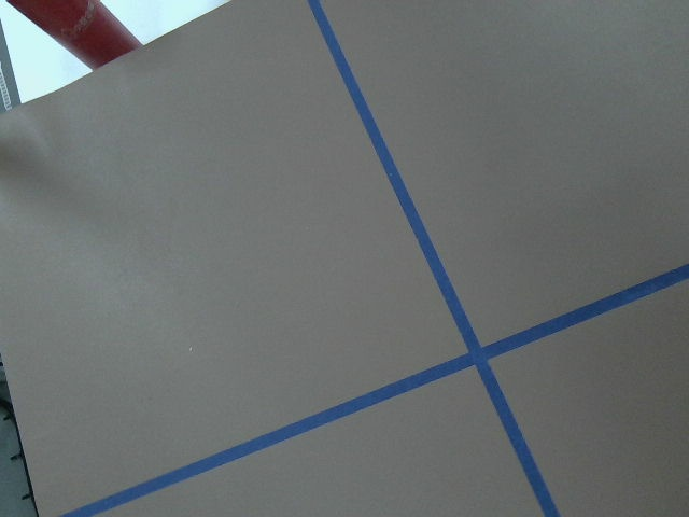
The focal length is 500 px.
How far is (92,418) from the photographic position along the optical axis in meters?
0.437

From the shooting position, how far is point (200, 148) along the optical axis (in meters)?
0.465

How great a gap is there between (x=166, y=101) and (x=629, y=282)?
0.434 metres

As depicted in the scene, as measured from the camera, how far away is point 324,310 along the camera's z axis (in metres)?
0.416

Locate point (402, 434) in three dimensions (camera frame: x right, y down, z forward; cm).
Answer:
(4.4, 13.4, 38.6)

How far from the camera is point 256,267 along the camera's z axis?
434 millimetres

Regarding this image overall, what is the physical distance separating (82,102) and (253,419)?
355mm

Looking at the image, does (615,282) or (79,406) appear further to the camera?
(79,406)

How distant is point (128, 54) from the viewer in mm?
500

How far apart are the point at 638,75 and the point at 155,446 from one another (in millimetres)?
501

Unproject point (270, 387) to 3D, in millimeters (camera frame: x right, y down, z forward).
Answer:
(-61, 104, 412)

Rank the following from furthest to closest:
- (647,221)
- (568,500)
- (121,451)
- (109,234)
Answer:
(109,234)
(121,451)
(647,221)
(568,500)

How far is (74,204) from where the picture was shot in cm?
48.0

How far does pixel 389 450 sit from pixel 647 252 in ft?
0.810

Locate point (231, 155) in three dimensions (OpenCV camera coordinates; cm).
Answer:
(-10.3, -9.7, 45.8)

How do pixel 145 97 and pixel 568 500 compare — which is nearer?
pixel 568 500

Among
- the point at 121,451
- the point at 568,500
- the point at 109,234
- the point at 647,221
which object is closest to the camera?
the point at 568,500

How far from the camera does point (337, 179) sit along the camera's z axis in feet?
1.426

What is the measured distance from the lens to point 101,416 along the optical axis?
0.435 meters

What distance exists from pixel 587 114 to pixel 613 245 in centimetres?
10.9

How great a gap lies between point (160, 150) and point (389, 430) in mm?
326

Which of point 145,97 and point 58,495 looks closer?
point 58,495

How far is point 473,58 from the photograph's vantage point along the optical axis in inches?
16.98
